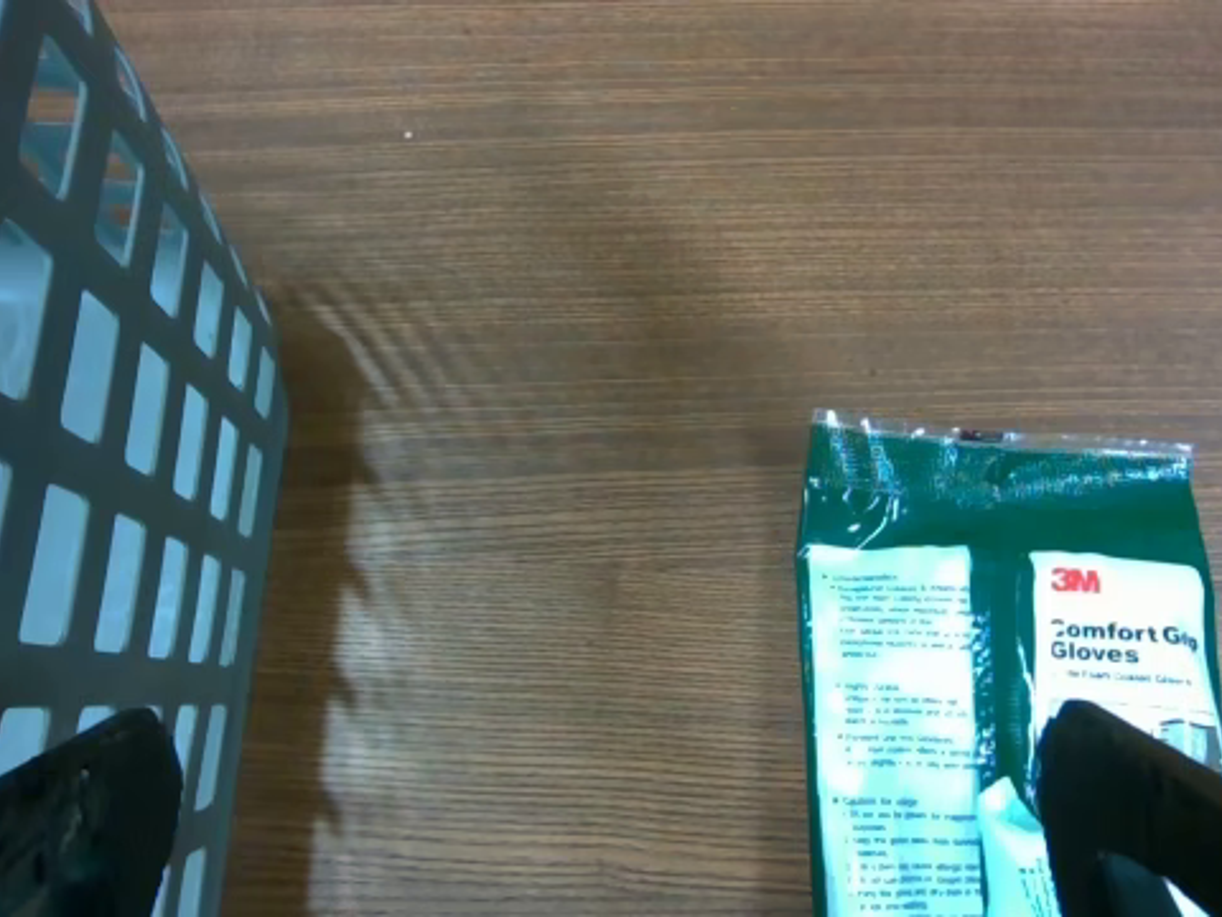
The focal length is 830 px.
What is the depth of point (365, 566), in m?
0.285
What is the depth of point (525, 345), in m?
0.308
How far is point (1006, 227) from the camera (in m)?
0.321
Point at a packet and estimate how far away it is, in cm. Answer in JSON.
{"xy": [1001, 561], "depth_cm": 26.9}
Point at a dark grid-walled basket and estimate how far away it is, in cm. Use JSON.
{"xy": [39, 419], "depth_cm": 13.8}
